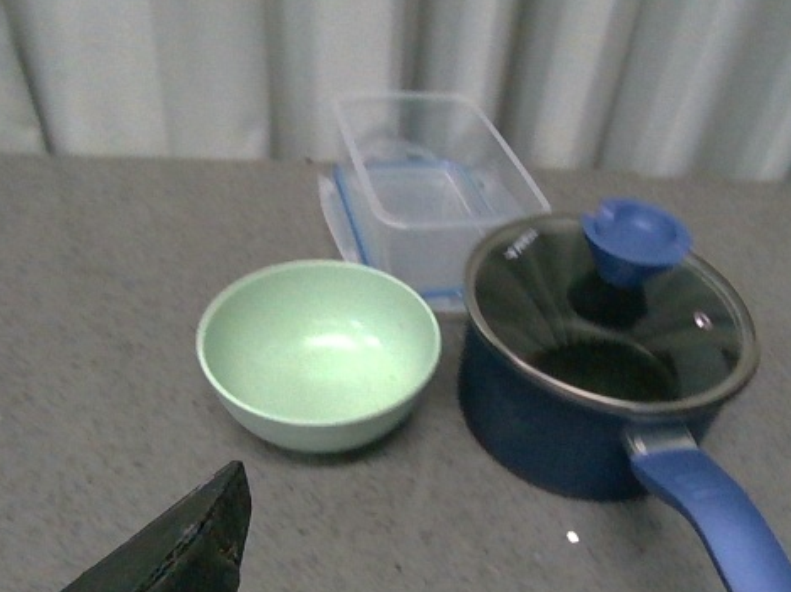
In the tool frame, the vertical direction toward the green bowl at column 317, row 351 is down.
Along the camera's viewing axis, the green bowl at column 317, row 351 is 43 centimetres out.
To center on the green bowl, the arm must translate left.
